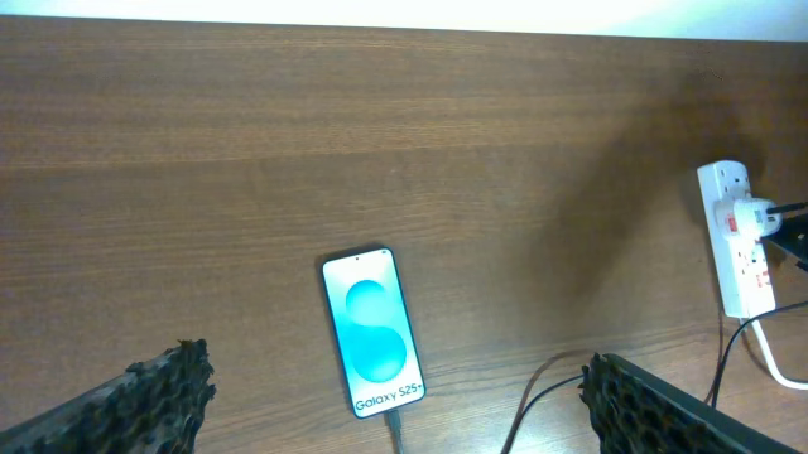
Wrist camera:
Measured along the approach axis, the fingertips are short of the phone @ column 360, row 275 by 11.0 inches.
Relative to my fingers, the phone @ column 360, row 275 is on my left.
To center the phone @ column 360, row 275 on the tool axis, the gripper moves 1.8 inches to the left and 6.0 inches down.
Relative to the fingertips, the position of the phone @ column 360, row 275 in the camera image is higher.
